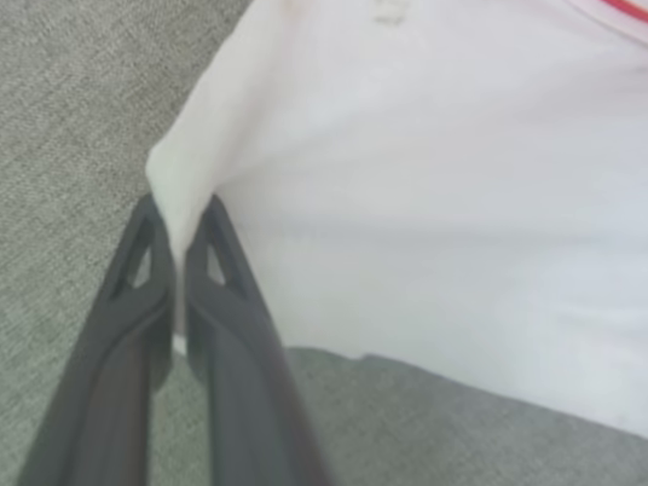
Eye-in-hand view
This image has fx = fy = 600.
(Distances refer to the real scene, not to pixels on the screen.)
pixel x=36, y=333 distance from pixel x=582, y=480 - 12 centimetres
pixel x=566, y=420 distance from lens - 14 centimetres
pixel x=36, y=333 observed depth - 13 centimetres
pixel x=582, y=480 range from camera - 14 centimetres
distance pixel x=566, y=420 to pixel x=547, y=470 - 1 centimetre
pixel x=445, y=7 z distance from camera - 14 centimetres
